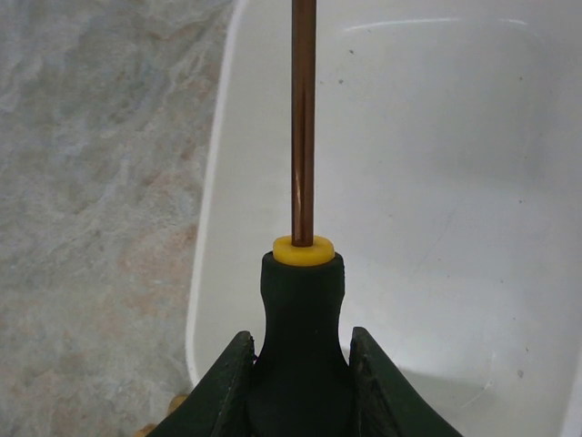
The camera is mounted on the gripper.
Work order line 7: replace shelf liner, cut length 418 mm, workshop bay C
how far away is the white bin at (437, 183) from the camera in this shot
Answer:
19.1 cm
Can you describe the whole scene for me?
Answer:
A black gripper holds a tool with a dark handle, a yellow collar and a long brownish metal shaft. Behind it is a white container with a few small dark specks, resting on a mottled grey and beige surface. Part of something tan or golden shows near the bottom edge, left of the gripper.
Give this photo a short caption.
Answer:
Gripped tool above a white container
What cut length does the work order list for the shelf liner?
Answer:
418 mm
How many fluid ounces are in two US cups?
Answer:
16 fluid ounces
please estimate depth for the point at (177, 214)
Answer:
27.0 cm
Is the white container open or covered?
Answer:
Open
